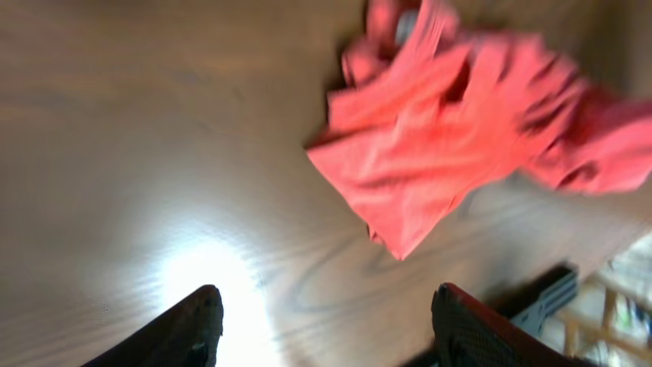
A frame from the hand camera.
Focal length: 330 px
[request] lateral offset of the red cloth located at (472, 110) from the end effector's fingertips. Roughly is fine.
[reply] Close to 0.15 meters right.
[request] Distance of the red cloth from the lens? Roughly is fine.
[reply] Approximately 0.34 meters.
